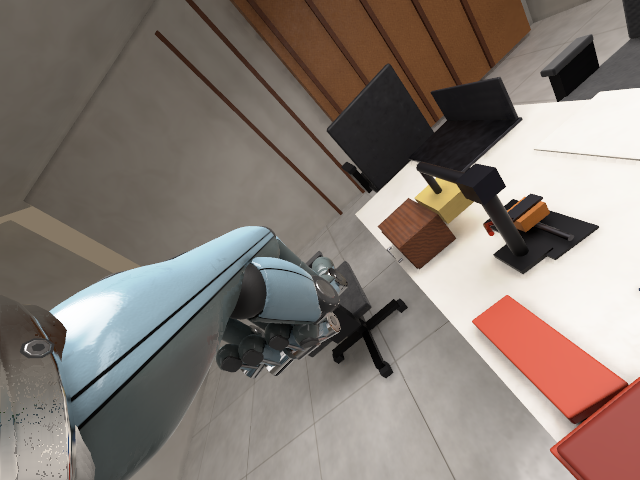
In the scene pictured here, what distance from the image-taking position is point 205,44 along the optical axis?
9.063 ft

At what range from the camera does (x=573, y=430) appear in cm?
48.5

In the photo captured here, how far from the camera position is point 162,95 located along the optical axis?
2894mm

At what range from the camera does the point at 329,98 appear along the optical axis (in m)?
2.98

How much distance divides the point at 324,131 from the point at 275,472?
360.5 centimetres

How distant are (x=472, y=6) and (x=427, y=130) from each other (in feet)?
7.50

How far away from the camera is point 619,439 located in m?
0.42

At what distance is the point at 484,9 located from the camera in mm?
2875

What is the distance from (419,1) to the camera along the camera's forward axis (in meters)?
2.74

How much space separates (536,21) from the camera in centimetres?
317.3

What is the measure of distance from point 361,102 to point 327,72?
1.52 meters

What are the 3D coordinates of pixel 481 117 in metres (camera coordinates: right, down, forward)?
(0.905, -0.687, 1.366)

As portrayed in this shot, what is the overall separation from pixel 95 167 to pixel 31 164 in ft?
1.78

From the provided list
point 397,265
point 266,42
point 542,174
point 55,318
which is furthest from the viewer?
point 266,42

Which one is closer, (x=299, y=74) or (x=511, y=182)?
(x=511, y=182)

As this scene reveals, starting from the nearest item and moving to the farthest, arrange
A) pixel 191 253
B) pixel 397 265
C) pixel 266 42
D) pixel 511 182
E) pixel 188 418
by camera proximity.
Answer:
pixel 191 253
pixel 511 182
pixel 397 265
pixel 266 42
pixel 188 418

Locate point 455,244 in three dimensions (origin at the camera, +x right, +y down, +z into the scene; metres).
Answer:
(0.564, 0.019, 1.014)

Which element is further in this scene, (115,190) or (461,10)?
(115,190)

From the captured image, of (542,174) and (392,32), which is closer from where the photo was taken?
(542,174)

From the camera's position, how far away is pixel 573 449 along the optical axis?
452 mm

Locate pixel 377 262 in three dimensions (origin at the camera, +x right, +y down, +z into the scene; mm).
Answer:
(586, 229, 2483)

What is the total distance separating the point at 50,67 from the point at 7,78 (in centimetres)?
34.8

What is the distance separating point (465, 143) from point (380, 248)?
139.1 cm
